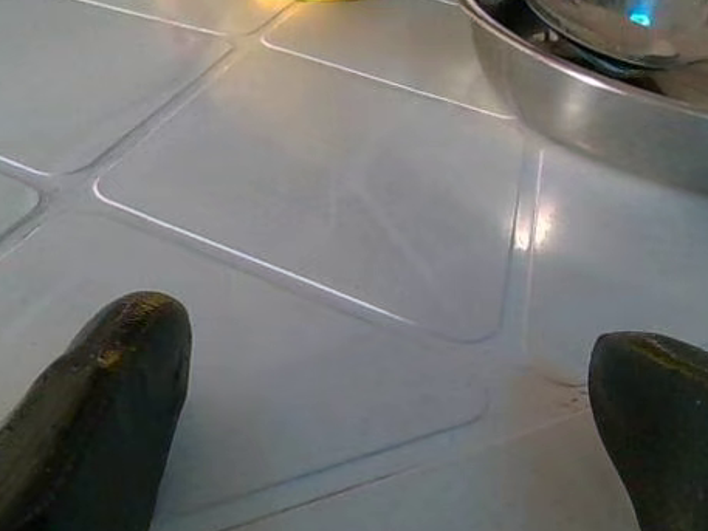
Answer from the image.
camera-to-plate @ (656,116) distance = 17.1 cm
the plate @ (656,116) ↔ the surface at (37,50) distance = 20.1 cm
the surface at (216,124) range from camera = 19.1 cm
sensor-to-surface at (676,389) distance = 7.8 cm
depth reading for the surface at (601,215) = 17.4 cm
the surface at (253,243) to the surface at (333,143) dist = 5.4 cm
measured distance the surface at (216,124) to the surface at (601,215) = 11.5 cm
